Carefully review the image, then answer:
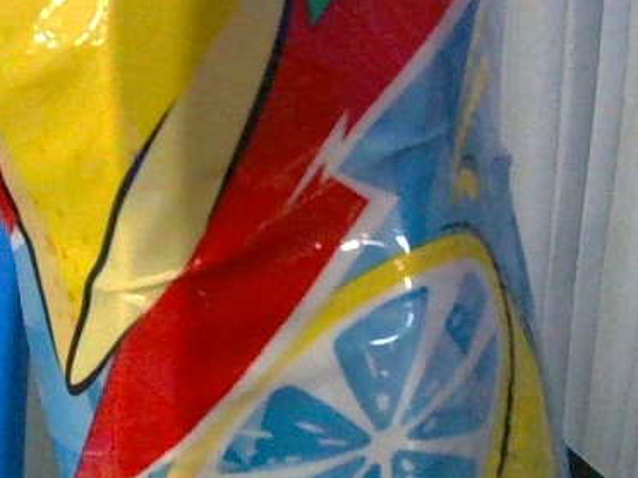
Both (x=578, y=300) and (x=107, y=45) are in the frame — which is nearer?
(x=107, y=45)

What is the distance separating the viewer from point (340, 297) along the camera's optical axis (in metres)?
0.062

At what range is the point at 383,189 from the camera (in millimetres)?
63

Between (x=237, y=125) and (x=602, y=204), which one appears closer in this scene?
(x=237, y=125)

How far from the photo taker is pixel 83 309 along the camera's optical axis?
0.201 feet

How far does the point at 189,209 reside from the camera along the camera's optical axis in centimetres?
5.9

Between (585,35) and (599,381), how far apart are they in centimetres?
29.7

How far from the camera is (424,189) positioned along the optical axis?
6.4 cm

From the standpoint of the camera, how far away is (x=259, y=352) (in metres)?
0.062

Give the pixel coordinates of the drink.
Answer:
[244, 197]

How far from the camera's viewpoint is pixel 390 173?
63mm

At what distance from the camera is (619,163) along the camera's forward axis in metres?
0.499

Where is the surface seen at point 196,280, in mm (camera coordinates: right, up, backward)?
(-11, -4, -60)

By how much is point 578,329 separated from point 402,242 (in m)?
0.590

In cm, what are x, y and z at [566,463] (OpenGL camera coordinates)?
(2.7, -2.5, -7.8)
